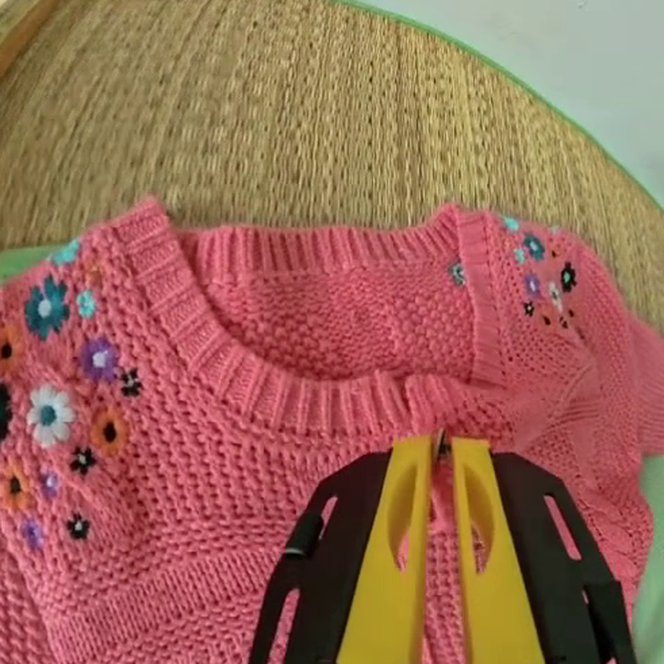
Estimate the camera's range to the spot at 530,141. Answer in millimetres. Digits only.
353
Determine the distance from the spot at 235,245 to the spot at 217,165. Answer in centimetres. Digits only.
6.9
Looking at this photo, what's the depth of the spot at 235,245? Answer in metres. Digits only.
0.191
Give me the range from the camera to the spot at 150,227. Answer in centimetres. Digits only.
17.8
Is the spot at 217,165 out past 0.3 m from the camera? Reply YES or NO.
NO.
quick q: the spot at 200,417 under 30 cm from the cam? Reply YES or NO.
YES.
